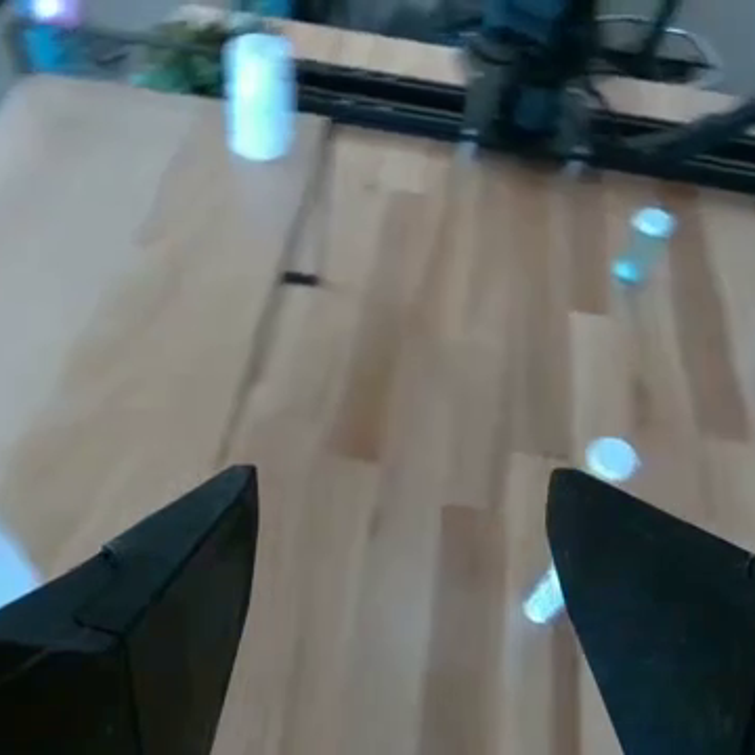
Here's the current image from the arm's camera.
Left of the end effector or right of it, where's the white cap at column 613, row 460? right
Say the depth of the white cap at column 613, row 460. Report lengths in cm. 39.7
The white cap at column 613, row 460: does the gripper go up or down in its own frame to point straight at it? down
